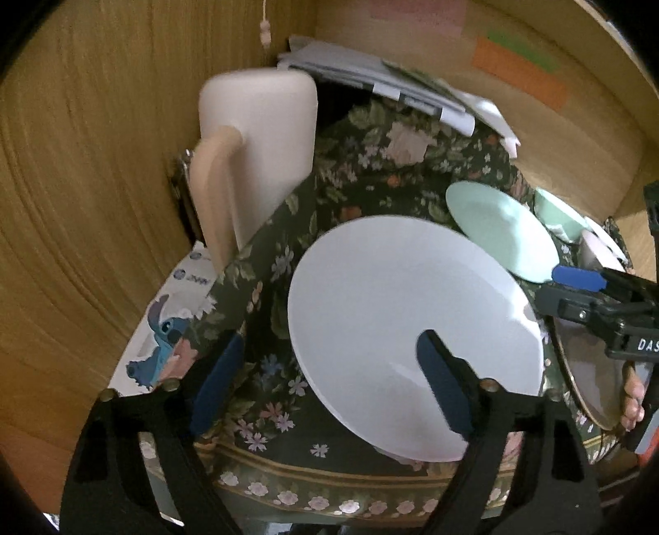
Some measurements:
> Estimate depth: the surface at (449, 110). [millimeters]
197 millimeters.
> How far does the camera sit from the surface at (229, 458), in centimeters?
10.6 centimeters.
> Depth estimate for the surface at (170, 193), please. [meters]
0.141 meters.
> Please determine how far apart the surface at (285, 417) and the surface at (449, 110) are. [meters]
0.296 meters.
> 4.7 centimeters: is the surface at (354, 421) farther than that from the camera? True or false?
True.
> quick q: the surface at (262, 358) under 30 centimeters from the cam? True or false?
True.
